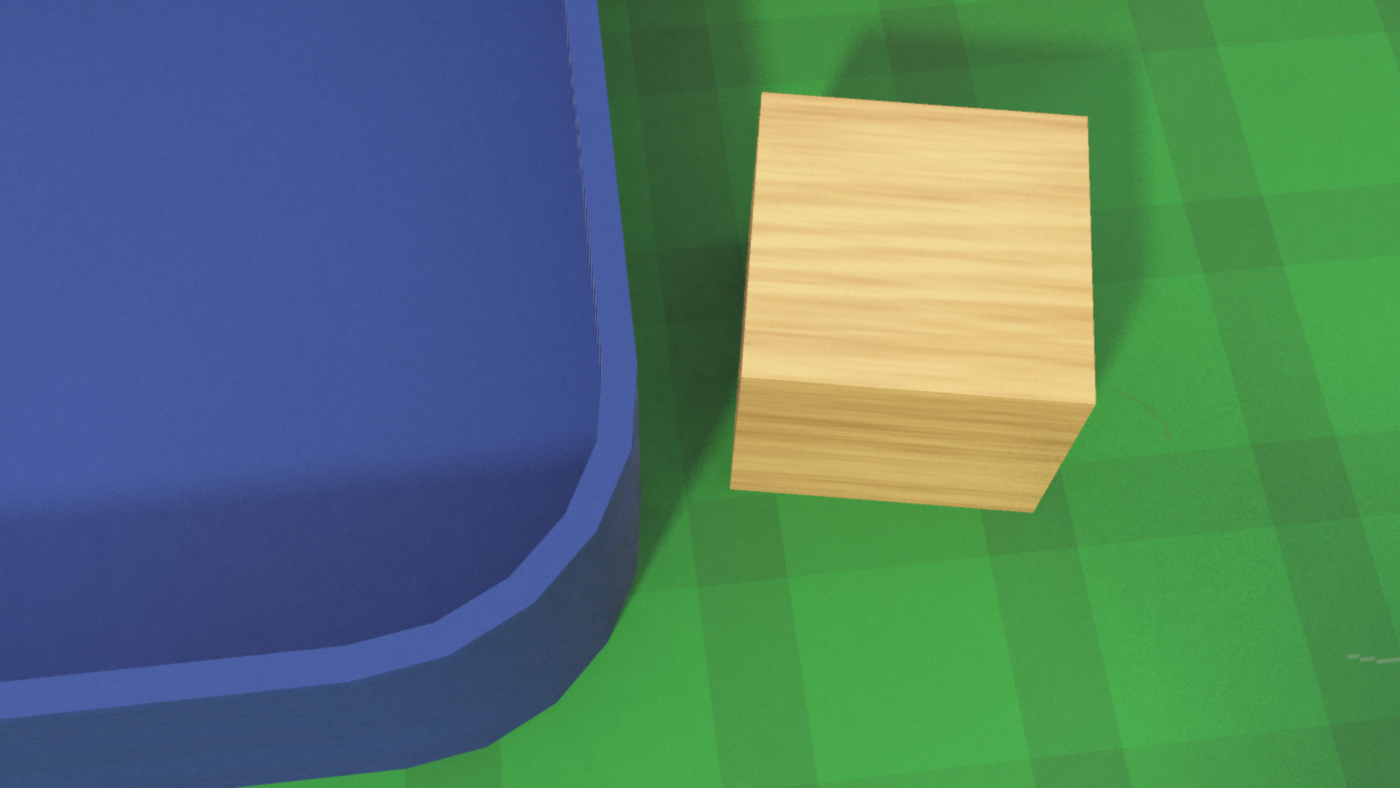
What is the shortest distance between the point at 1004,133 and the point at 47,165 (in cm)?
15.7

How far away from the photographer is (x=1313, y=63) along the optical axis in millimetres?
290

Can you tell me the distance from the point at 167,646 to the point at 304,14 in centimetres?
11.4

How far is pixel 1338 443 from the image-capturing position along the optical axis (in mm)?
259

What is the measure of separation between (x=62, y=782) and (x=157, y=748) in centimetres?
2.0

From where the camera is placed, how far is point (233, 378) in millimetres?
257

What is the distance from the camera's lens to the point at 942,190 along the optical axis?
0.230 m

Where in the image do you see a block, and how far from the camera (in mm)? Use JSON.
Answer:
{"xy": [914, 303], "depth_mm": 222}

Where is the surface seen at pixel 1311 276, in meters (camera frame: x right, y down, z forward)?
(0.102, -0.020, 0.272)

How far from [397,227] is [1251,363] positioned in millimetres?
141

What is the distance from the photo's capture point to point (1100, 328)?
26.7 centimetres

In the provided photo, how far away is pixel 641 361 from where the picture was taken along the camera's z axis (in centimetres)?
26.3

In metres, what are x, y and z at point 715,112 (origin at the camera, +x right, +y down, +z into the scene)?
(0.003, -0.049, 0.283)

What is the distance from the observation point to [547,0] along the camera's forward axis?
0.289 meters

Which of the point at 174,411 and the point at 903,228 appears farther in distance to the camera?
the point at 174,411

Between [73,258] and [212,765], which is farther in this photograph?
[73,258]

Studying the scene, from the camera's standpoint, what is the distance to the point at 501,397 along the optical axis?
0.256 meters

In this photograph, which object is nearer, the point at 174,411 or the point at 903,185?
the point at 903,185
